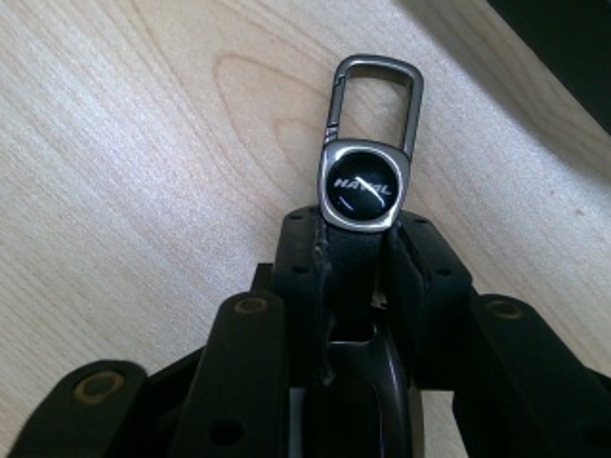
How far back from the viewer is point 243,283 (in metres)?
0.112

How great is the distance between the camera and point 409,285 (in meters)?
0.072

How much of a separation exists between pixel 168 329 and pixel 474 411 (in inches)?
3.24

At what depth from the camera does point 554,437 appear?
0.043m

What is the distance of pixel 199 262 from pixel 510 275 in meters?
0.083

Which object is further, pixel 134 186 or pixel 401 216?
pixel 134 186

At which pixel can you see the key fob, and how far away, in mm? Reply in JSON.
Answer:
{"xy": [356, 187], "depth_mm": 80}

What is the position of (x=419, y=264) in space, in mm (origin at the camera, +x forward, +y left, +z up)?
(71, -20, -6)

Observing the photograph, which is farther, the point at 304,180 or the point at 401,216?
the point at 304,180

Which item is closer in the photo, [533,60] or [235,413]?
[235,413]

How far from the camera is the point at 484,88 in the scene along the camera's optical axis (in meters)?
0.102

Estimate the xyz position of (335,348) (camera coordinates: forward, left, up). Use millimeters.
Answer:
(79, -6, -23)

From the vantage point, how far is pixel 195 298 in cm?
11.3

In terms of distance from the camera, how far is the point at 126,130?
4.23 inches

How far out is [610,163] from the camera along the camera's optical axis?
103mm

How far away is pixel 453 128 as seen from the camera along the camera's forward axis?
0.340 ft

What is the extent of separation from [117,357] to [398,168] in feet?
0.302

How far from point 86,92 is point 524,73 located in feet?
0.361
